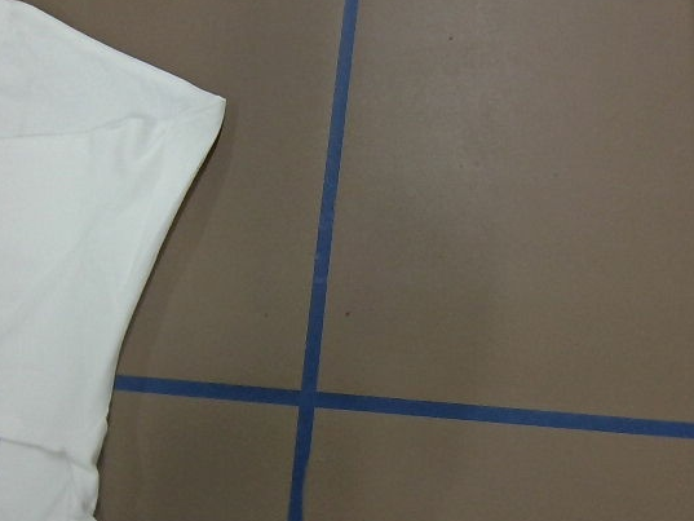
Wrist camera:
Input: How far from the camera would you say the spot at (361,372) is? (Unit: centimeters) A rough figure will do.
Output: 39 cm.
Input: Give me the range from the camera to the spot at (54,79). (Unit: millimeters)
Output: 445 mm.
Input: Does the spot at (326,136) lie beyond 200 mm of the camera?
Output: Yes.
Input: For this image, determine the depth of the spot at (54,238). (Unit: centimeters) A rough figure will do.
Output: 42 cm.
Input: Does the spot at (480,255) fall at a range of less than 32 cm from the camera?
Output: No.
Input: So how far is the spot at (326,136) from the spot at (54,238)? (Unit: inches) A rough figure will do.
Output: 8 in.
